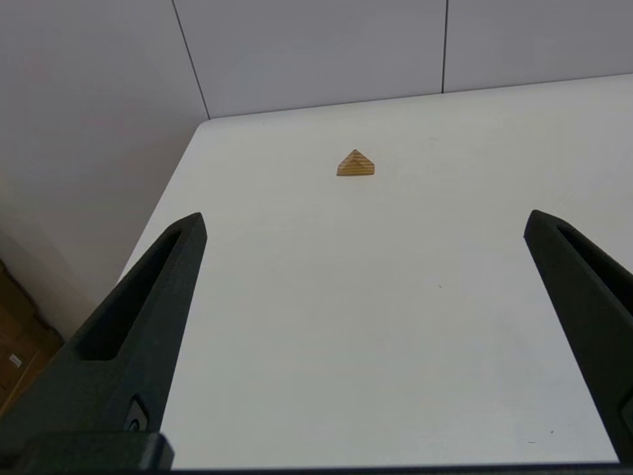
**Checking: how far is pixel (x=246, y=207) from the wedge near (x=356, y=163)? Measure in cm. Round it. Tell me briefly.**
The distance is about 15 cm.

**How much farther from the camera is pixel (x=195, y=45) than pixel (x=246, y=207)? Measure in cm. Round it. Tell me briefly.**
Pixel (x=195, y=45) is 15 cm farther back.

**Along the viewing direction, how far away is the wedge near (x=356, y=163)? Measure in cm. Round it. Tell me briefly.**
Approximately 54 cm.

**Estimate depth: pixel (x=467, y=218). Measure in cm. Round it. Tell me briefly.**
Roughly 45 cm from the viewpoint.

